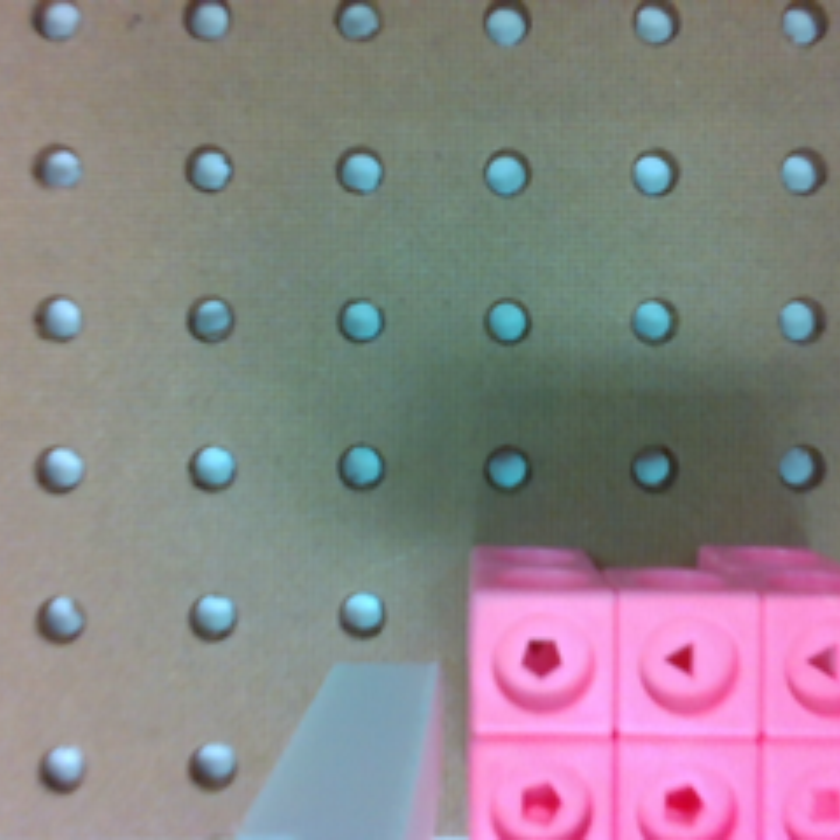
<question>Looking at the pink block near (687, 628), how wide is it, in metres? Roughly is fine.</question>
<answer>0.02 metres</answer>
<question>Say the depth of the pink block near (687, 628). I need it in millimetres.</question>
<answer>142 millimetres</answer>
